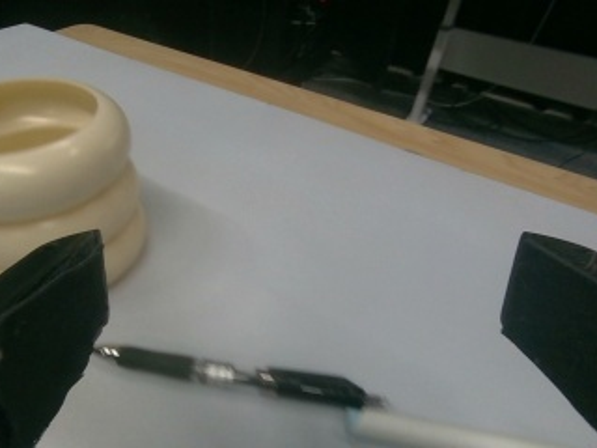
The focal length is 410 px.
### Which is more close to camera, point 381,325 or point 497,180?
point 381,325

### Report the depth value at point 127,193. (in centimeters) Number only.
21.5

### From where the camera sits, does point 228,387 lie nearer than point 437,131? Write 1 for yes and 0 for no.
1

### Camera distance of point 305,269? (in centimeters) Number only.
26.6

